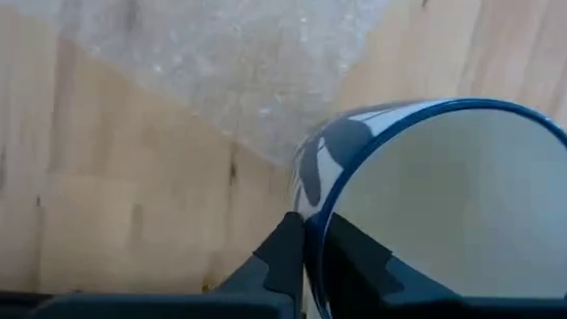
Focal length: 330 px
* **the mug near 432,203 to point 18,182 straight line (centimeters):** 20.1
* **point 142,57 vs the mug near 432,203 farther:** point 142,57
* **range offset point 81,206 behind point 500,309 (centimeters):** 14.3
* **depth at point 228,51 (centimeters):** 17.6
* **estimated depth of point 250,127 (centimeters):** 18.6
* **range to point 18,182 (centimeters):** 16.7
